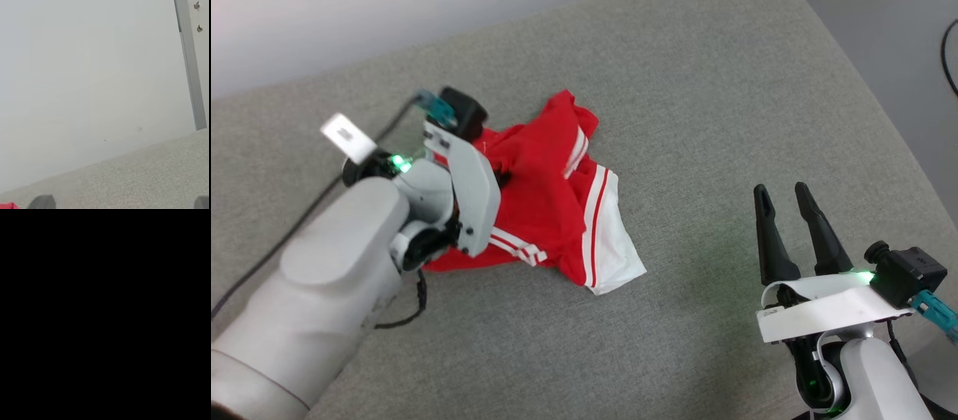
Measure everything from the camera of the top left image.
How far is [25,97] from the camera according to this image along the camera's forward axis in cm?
57.5

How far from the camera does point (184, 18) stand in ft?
1.965

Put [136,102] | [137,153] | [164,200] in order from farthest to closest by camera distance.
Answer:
[136,102]
[137,153]
[164,200]

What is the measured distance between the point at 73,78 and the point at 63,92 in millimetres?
28

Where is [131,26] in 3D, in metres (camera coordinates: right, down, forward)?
(0.044, -0.122, 0.572)

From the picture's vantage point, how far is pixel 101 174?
1.330ft

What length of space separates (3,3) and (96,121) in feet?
0.749

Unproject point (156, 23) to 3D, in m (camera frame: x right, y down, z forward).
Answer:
(0.084, -0.129, 0.577)

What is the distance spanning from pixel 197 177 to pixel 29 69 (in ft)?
1.081

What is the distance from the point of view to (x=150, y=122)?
0.615 meters

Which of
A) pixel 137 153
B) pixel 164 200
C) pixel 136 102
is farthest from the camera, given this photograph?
pixel 136 102

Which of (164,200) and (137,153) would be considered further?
(137,153)

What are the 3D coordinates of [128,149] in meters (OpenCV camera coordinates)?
(0.042, 0.081, 0.621)

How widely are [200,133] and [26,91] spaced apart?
0.930 feet

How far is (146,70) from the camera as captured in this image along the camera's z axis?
1.945 ft

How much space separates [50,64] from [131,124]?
0.170 m

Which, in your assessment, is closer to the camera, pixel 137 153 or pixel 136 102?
pixel 137 153

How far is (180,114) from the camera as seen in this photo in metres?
0.620

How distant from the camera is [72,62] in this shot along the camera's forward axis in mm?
572

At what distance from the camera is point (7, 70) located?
56.1cm

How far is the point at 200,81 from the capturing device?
2.113 feet

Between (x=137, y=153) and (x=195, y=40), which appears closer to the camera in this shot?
(x=137, y=153)

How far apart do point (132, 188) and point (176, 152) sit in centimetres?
8.3
